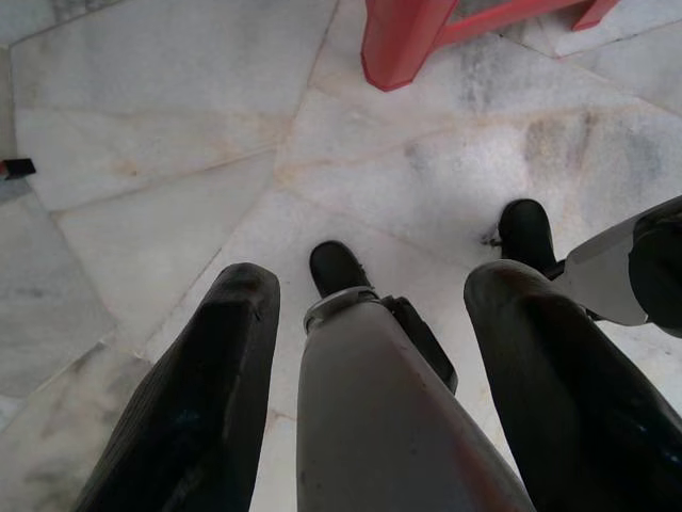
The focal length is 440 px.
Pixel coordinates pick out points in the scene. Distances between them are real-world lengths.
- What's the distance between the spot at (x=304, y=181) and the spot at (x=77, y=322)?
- They're about 399 mm apart.
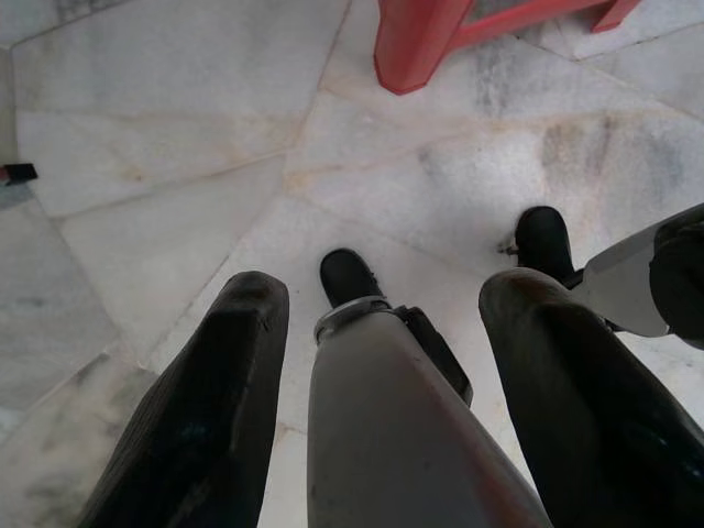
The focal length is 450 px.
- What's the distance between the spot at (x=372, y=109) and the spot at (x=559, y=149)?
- They're about 268 mm apart.
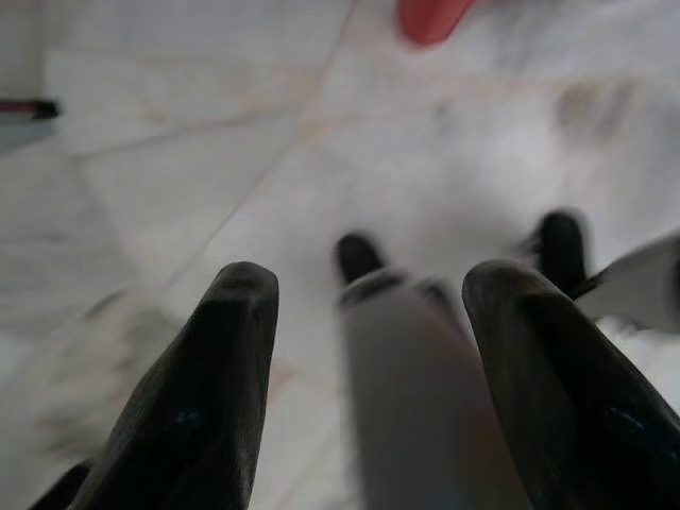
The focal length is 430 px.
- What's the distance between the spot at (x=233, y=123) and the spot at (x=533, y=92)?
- They're about 425 mm apart.
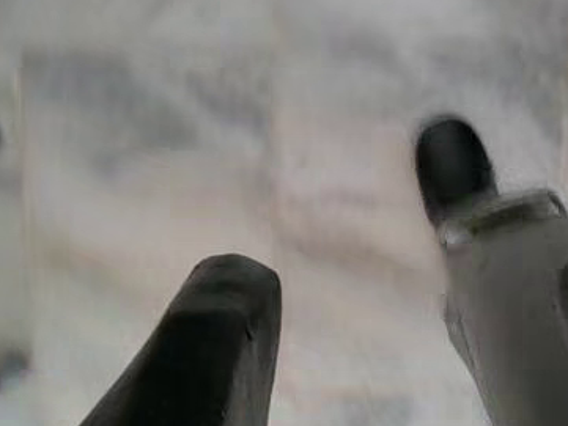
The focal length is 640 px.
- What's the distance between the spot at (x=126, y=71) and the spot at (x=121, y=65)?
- They're about 8 mm apart.
